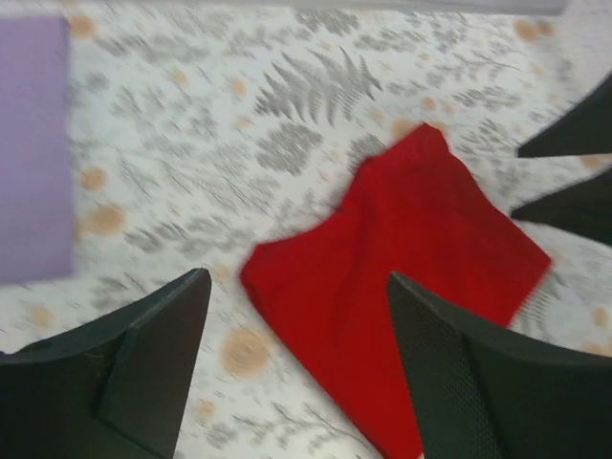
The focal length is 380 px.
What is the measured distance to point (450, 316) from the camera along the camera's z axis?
0.312 feet

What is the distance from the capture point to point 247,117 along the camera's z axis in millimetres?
376

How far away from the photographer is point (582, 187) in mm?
253

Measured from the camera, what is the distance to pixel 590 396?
0.156 feet

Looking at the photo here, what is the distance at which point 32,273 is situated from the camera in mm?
281

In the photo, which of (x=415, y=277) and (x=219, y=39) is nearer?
(x=415, y=277)

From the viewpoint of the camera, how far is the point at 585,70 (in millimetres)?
534

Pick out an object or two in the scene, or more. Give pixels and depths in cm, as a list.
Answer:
- lavender t-shirt [33,143]: 29.5 cm
- red t-shirt [421,229]: 36.4 cm

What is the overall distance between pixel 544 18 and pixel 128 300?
26.40 inches

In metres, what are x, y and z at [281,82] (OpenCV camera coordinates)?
(-0.018, -0.160, 0.399)

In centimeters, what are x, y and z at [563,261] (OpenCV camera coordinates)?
(29.9, 3.2, 41.8)

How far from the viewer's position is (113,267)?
11.92 inches

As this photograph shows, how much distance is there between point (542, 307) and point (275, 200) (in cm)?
30.2

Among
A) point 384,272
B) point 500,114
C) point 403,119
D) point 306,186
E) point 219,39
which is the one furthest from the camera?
point 500,114

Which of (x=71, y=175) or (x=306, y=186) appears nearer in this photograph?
(x=71, y=175)

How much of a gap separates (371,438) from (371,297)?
0.371 ft

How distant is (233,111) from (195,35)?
0.098 m

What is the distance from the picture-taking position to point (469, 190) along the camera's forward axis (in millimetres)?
383
